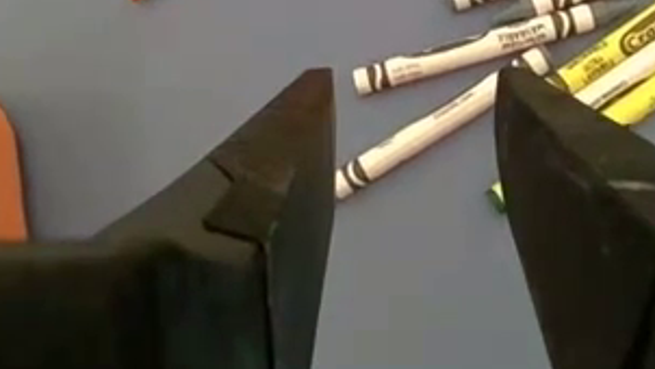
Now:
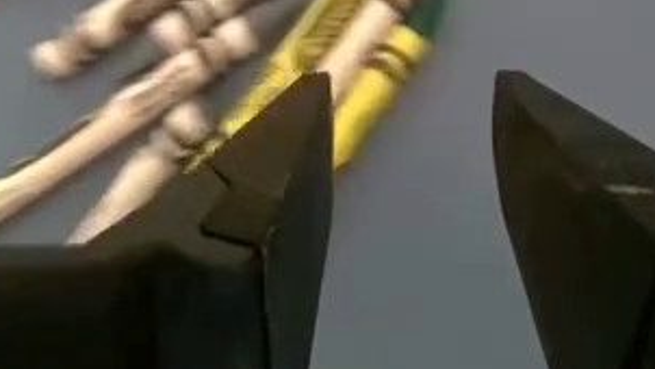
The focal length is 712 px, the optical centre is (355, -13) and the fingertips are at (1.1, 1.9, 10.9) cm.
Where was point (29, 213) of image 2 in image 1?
[419, 84]
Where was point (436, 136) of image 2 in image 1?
out of view
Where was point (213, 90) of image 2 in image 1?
[554, 46]
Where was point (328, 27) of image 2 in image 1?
[649, 29]
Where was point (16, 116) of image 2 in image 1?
[420, 23]
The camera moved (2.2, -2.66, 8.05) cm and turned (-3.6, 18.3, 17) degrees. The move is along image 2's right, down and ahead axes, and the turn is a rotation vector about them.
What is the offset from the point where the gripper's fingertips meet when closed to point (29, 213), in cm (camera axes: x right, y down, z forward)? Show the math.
In image 1: (419, 84)
Lens distortion: small
Corrected for the turn = (419, 84) rotated by (3.6, -18.3, -17) degrees = (212, 51)
Shift in x = 212 - 29 = 183 px
Pixels from centre = 212 - 355 = -143 px
Depth = (focal length · move right - pixels from centre · move ahead) / shift = (712 · 2.2 - (-143) · 8.05) / 183 = (1566.4 - (-1151.15)) / 183 = 2717.55 / 183 = 14.9 cm
Right of the camera = (x - centre x) · depth / focal length = (29 - 355) · 14.9 / 712 = -6.8 cm
Down from the camera = (y - centre y) · depth / focal length = (213 - (-13)) · 14.9 / 712 = 4.7 cm
From the fingertips = (right, down, depth) - fingertips = (-6.8, 4.7, 14.9) - (1.1, 1.9, 10.9) = (-7.9, 2.8, 4.0) cm
Would the fingertips close on that exact spot? no
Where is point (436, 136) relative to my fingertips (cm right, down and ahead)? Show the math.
In image 1: out of view, so can't triangulate
Depth by eye ≈ 15.5 cm
Right of the camera = (x - centre x) · depth / focal length = (436 - 355) · 15.5 / 712 = 1.8 cm
Down from the camera = (y - centre y) · depth / focal length = (136 - (-13)) · 15.5 / 712 = 3.2 cm
From the fingertips = (right, down, depth) - fingertips = (1.8, 3.2, 15.5) - (1.1, 1.9, 10.9) = (0.7, 1.3, 4.6) cm
Would the fingertips close on that exact spot? no
